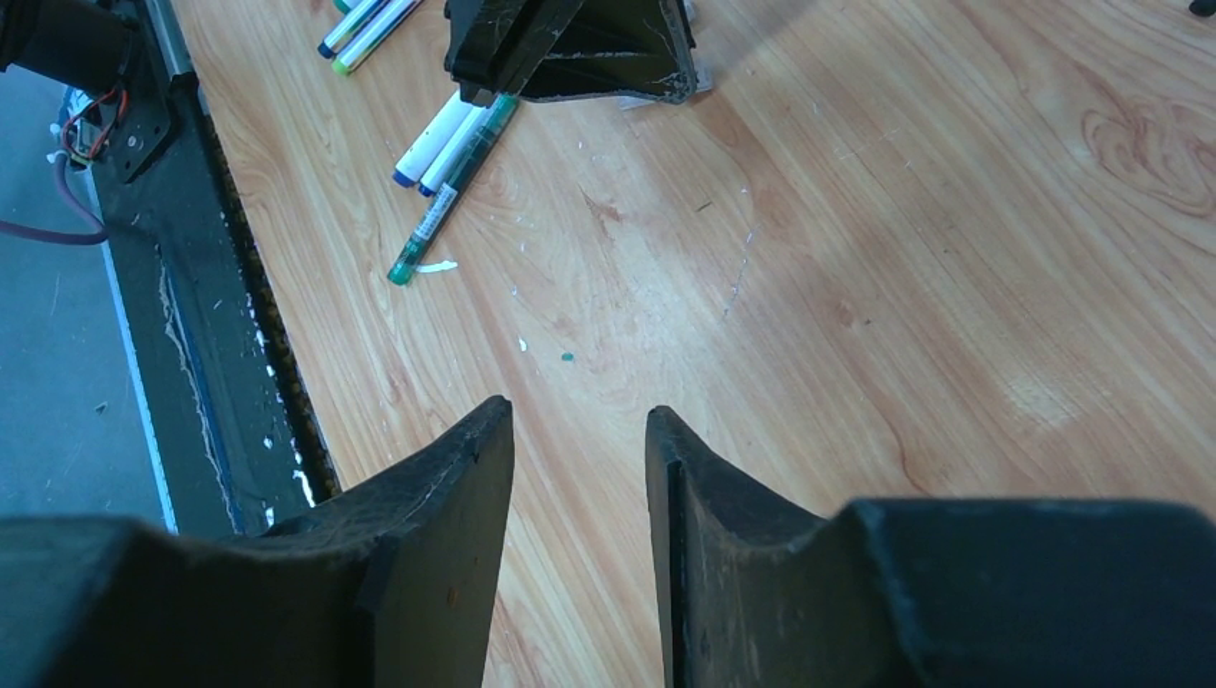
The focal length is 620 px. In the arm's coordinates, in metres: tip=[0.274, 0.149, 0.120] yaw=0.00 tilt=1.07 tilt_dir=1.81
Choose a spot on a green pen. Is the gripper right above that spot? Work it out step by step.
Green pen: at (488, 135)
Going straight down, the gripper lands at: (698, 418)
Error right in the picture ≈ -0.101 m
Error up in the picture ≈ 0.140 m
Picture right, in the arm's axes = (cos(yaw), sin(yaw)) = (cos(0.00), sin(0.00)) = (1.000, 0.000)
Picture up, in the arm's axes = (-sin(yaw), cos(yaw)) = (0.000, 1.000)
Move = error right × picture right + error up × picture up = -0.101 × (1.000, 0.000) + 0.140 × (0.000, 1.000) = (-0.101, 0.140) m
Goal = tip + move = (0.274, 0.149) + (-0.101, 0.140) = (0.173, 0.289) m
Length of the move = √((-0.101)² + 0.140²) = 0.173 m
Lined up (within 0.02 m)? 0.173 ≥ 0.02, so no
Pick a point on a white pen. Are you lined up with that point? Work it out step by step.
White pen: at (436, 135)
Going straight down, the gripper lands at: (698, 418)
Error right in the picture ≈ -0.130 m
Error up in the picture ≈ 0.144 m
Picture right, in the arm's axes = (cos(yaw), sin(yaw)) = (cos(0.00), sin(0.00)) = (1.000, 0.000)
Picture up, in the arm's axes = (-sin(yaw), cos(yaw)) = (0.000, 1.000)
Move = error right × picture right + error up × picture up = -0.130 × (1.000, 0.000) + 0.144 × (0.000, 1.000) = (-0.130, 0.144) m
Goal = tip + move = (0.274, 0.149) + (-0.130, 0.144) = (0.144, 0.293) m
Length of the move = √((-0.130)² + 0.144²) = 0.194 m
Lined up (within 0.02 m)? 0.194 ≥ 0.02, so no
